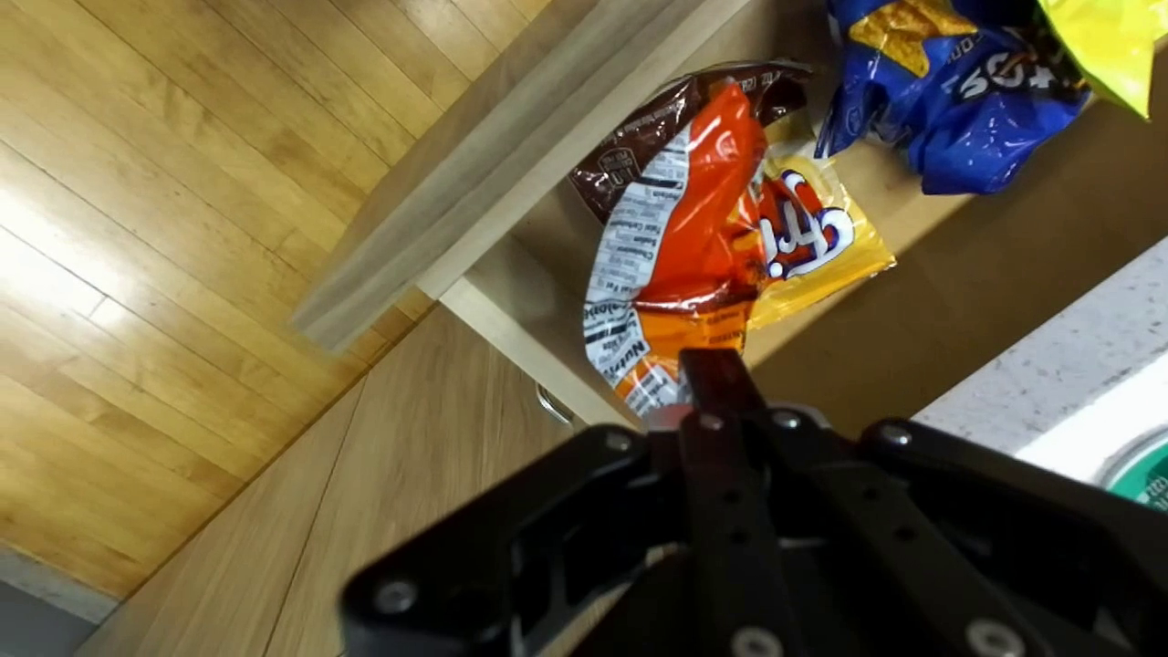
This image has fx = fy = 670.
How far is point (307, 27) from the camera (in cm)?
88.1
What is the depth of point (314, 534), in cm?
71.8
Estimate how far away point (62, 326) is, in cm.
105.4
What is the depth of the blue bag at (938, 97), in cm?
23.7
